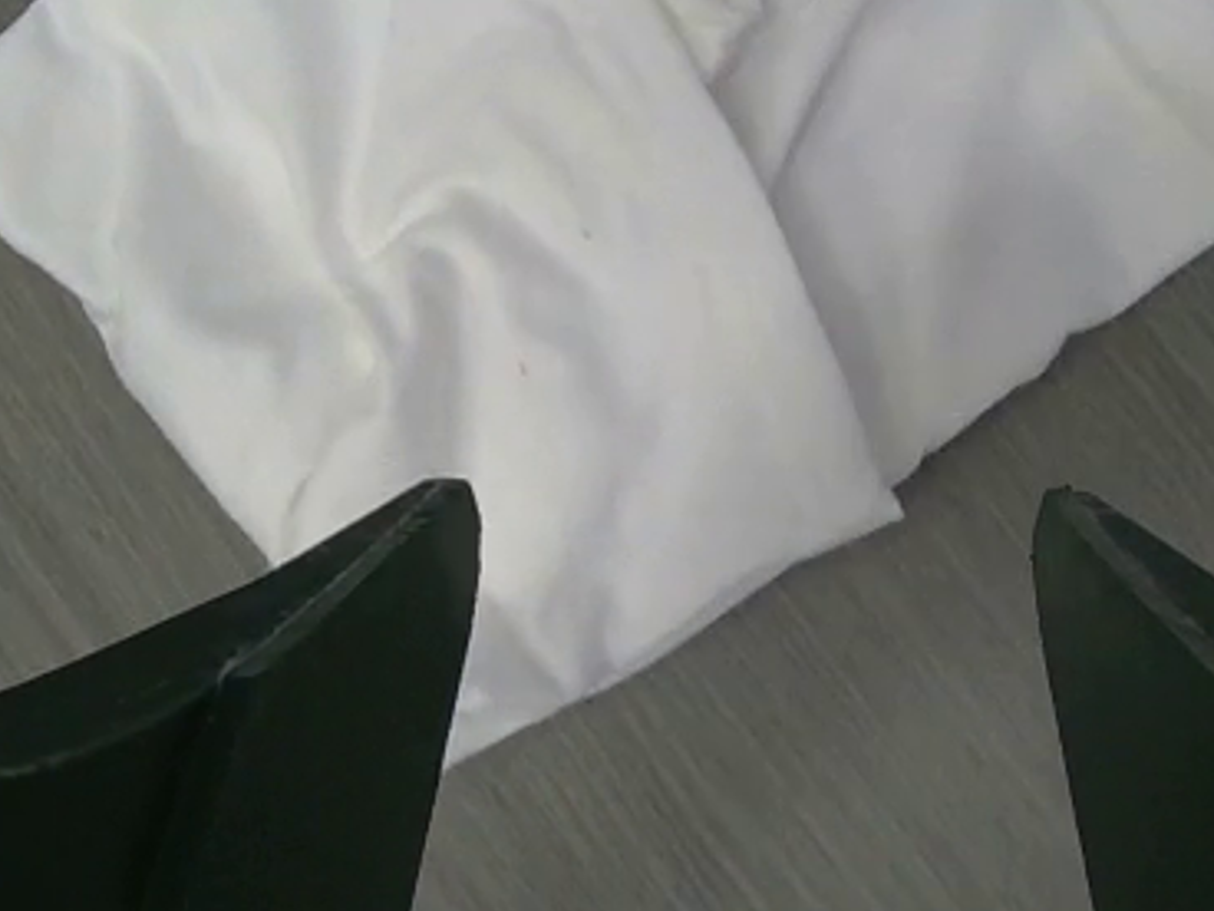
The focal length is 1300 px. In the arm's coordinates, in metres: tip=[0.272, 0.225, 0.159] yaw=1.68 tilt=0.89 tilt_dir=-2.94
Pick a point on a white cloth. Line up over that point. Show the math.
White cloth: pixel (420, 146)
Spot straight below the gripper: (827, 447)
Gap right in the picture ≈ -0.088 m
Gap up in the picture ≈ 0.064 m
Picture right, in the arm's axes = (cos(yaw), sin(yaw)) = (cos(1.68), sin(1.68)) = (-0.109, 0.994)
Picture up, in the arm's axes = (-sin(yaw), cos(yaw)) = (-0.994, -0.109)
Move = gap right × picture right + gap up × picture up = -0.088 × (-0.109, 0.994) + 0.064 × (-0.994, -0.109) = (-0.054, -0.094) m
Goal = tip + move = (0.272, 0.225) + (-0.054, -0.094) = (0.218, 0.131) m
Length of the move = √((-0.054)² + (-0.094)²) = 0.108 m
Lined up already (within 0.02 m)? 0.108 ≥ 0.02, so no
